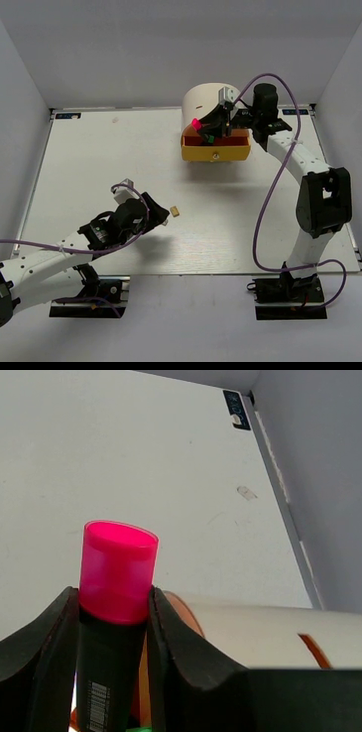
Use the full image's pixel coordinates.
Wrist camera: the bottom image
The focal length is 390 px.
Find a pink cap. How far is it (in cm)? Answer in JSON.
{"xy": [119, 570], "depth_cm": 13.0}
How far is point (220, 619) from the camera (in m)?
0.188
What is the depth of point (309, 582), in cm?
54.9
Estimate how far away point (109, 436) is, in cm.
59.0
